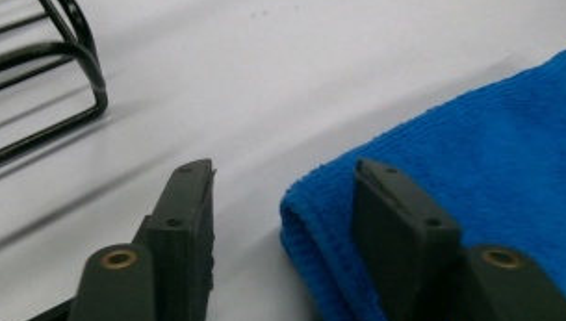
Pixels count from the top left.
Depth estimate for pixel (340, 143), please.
15.3 cm
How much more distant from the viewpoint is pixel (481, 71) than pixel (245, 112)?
3.5 cm
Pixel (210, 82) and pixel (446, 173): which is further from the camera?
pixel (210, 82)
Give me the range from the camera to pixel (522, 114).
15.2 cm
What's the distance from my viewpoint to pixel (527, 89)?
15.7 cm
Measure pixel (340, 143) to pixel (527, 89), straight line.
7.1 cm
